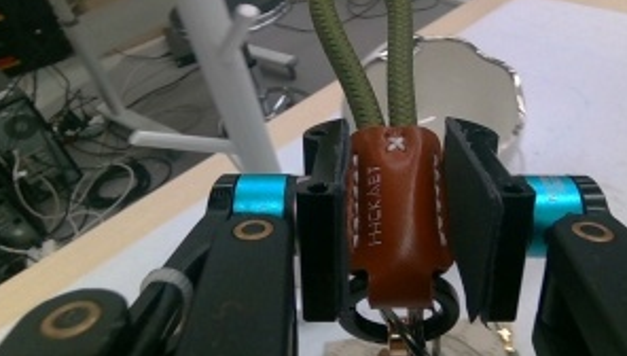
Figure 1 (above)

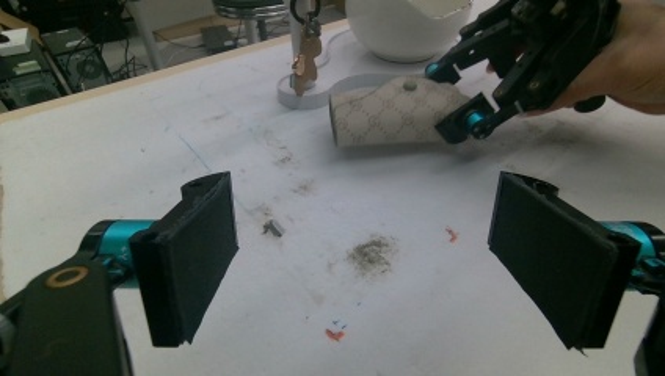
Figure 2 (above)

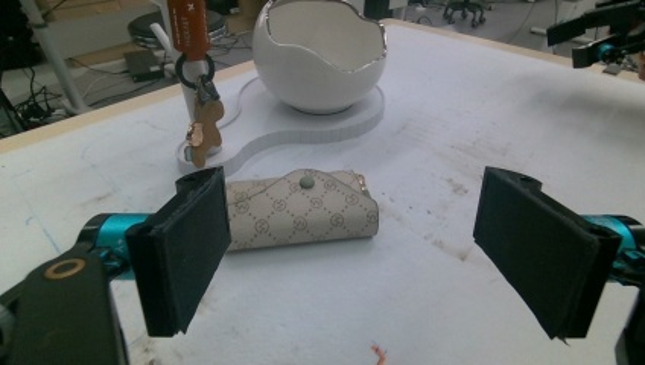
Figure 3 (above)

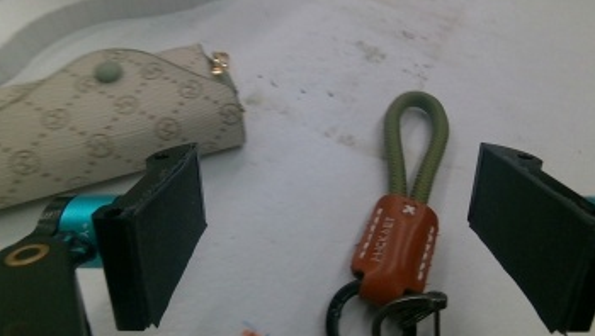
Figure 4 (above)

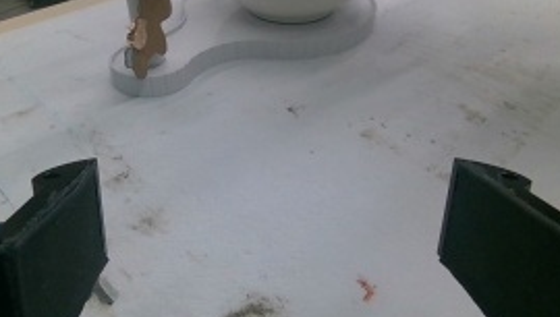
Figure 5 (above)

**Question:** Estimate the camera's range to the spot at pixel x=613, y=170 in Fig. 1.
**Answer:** Close to 0.357 m.

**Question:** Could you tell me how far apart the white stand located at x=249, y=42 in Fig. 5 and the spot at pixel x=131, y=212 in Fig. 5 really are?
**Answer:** They're about 0.176 m apart.

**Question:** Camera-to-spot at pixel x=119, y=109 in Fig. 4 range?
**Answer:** It's about 0.140 m away.

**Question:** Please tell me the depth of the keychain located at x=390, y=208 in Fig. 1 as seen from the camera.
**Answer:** Roughly 0.100 m from the viewpoint.

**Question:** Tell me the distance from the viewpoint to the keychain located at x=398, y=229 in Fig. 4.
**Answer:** Roughly 0.127 m.

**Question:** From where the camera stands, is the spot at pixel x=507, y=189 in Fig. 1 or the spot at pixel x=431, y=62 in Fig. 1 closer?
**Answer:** I'd say the spot at pixel x=507, y=189 in Fig. 1.

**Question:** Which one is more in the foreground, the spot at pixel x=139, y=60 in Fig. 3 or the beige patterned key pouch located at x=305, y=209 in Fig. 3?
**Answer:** I'd say the beige patterned key pouch located at x=305, y=209 in Fig. 3.

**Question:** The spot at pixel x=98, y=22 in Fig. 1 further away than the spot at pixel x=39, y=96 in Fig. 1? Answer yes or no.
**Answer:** No.

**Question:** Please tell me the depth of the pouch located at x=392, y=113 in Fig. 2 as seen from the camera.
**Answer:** That's 0.264 m.

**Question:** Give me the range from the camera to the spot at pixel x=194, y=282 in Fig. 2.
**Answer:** I'd say 0.077 m.

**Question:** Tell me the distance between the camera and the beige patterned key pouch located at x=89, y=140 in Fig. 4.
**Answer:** The camera is 0.135 m from the beige patterned key pouch located at x=89, y=140 in Fig. 4.

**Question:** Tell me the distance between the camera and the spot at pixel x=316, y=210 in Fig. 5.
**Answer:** That's 0.233 m.

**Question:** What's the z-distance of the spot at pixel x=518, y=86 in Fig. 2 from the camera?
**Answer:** I'd estimate 0.225 m.

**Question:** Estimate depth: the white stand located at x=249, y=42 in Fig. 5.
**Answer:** Approximately 0.344 m.

